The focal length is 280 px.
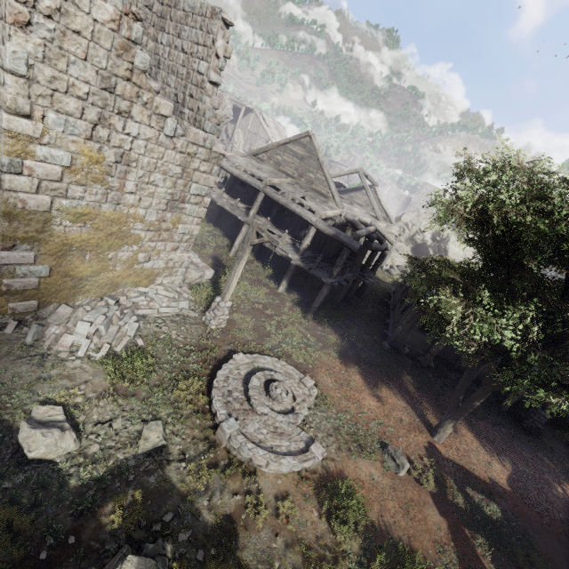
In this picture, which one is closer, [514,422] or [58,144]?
[58,144]

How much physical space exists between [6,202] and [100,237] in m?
2.39

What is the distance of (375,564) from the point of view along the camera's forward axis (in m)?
6.60

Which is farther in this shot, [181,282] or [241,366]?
[181,282]

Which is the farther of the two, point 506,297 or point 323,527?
point 506,297

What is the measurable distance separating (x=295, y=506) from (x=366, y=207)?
28.2 meters

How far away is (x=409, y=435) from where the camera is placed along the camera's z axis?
1098 centimetres

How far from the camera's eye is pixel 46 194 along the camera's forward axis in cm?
734

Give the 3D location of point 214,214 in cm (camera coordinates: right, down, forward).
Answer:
(-545, -545, 2220)

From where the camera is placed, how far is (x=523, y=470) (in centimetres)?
1180

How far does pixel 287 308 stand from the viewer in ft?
52.6

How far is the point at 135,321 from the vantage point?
33.4 ft

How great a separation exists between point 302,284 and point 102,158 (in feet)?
43.6

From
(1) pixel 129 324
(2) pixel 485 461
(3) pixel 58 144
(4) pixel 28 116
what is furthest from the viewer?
(2) pixel 485 461

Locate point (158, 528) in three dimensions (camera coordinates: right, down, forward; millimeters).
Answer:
(-2524, 4896, 5707)

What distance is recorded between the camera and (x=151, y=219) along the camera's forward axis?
995cm

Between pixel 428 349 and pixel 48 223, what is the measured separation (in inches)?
699

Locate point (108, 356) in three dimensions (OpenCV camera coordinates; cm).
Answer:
(-536, 220, 864)

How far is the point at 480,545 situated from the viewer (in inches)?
321

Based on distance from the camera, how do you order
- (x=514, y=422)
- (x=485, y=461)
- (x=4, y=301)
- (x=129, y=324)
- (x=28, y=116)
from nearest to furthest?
(x=28, y=116), (x=4, y=301), (x=129, y=324), (x=485, y=461), (x=514, y=422)

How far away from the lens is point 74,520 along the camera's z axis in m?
5.39

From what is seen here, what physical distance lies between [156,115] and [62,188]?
3.23 meters

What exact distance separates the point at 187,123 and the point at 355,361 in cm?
1272
